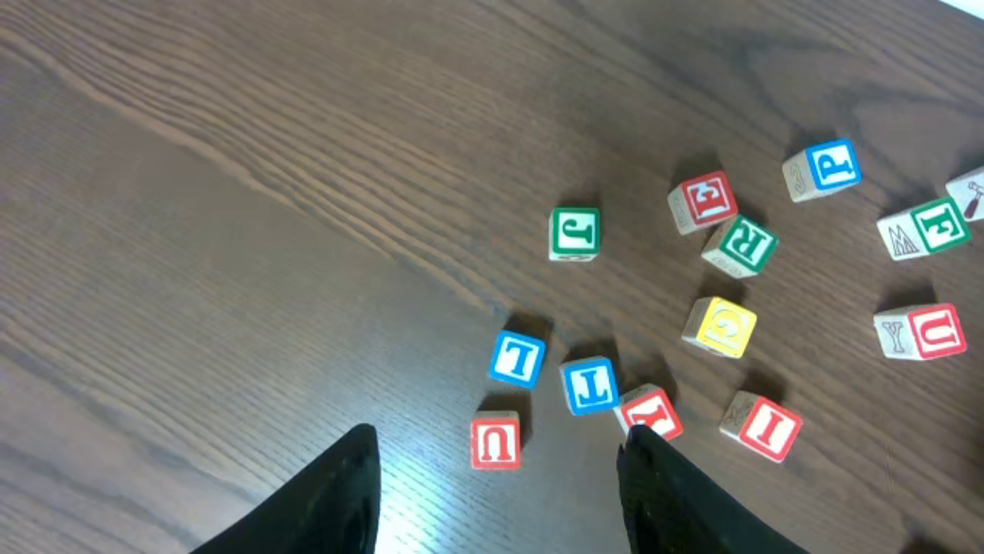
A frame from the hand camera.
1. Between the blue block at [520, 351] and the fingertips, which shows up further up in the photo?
The blue block at [520, 351] is further up in the photo.
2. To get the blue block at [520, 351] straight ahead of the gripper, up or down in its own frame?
The gripper should go down.
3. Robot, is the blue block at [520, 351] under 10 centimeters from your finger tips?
no
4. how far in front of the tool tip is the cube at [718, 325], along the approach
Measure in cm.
Looks like 19.5 centimeters.
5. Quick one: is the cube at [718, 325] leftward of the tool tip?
no
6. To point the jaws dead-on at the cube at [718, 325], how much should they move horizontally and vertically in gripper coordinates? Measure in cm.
It's 13.9 centimeters to the right and 9.1 centimeters down.
